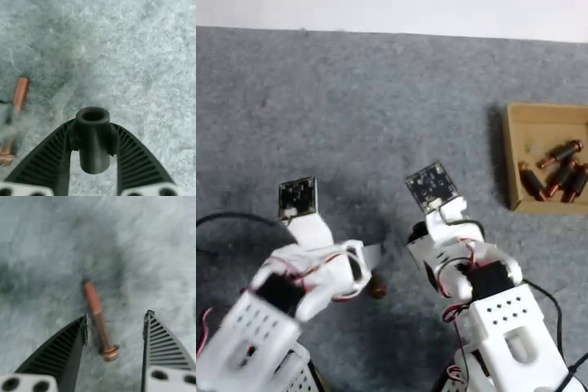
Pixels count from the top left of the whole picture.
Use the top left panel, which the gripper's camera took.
width (the black sleeve at (93, 149)): 26 millimeters.
the black sleeve at (93, 149) longest visible dimension: 40 millimeters.
